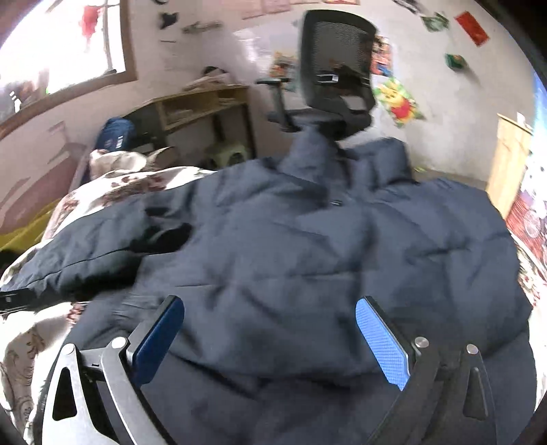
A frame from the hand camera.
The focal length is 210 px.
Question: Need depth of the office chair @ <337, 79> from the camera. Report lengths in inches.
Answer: 25.3 inches

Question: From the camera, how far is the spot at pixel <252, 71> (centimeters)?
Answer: 128.6 centimeters

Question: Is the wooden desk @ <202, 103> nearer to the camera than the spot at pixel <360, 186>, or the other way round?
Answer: the spot at pixel <360, 186>

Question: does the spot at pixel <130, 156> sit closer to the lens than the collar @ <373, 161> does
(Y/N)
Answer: N

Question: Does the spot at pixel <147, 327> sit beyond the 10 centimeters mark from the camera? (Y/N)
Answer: N

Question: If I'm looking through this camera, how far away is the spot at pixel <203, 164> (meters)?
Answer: 1.477 meters

